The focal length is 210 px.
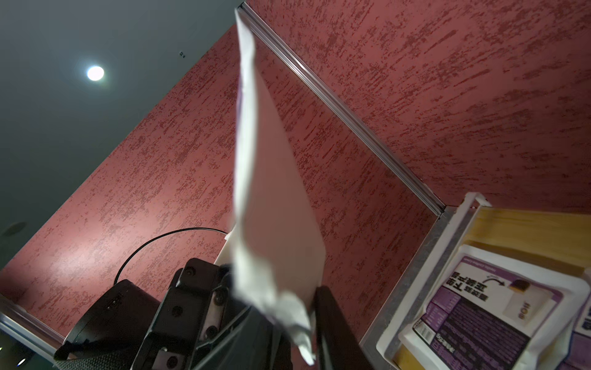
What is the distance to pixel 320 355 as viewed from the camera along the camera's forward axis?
6.9 centimetres

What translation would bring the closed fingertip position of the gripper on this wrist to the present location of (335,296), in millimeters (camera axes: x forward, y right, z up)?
(621, 151, -320)

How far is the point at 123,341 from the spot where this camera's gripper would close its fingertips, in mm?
170

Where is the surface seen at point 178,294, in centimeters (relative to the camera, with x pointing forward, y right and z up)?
(14.4, -7.9, -7.3)

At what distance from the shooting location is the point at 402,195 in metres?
0.775

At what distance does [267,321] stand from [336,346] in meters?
0.026

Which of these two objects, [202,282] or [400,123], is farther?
[400,123]

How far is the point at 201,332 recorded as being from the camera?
127mm

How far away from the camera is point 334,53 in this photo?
0.563 metres

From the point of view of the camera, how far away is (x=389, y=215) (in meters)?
0.762

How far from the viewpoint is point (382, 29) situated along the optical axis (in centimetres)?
42.2

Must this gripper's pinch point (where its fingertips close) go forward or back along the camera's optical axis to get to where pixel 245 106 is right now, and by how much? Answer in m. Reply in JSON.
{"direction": "back", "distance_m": 0.028}

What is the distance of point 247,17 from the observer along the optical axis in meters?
0.659

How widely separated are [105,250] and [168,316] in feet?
2.152

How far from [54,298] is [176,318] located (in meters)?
0.756

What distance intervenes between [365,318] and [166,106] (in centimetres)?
92.9

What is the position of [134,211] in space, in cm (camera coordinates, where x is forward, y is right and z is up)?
(61.0, -46.4, -8.3)

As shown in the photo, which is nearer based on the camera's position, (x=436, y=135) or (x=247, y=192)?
(x=247, y=192)

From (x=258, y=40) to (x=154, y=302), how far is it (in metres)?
0.733

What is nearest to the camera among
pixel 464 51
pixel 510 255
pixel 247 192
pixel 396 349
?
pixel 247 192

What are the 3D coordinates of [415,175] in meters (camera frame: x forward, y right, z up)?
(0.757, 0.452, 0.020)

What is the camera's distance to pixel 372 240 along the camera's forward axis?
747mm

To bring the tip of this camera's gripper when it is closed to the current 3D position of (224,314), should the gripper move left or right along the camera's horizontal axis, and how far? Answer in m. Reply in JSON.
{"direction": "left", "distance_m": 0.044}

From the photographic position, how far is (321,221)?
0.714 meters

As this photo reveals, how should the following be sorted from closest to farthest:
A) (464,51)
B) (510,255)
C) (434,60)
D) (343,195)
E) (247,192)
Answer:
(247,192) → (510,255) → (464,51) → (434,60) → (343,195)

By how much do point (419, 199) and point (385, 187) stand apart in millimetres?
151

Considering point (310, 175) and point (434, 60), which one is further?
point (310, 175)
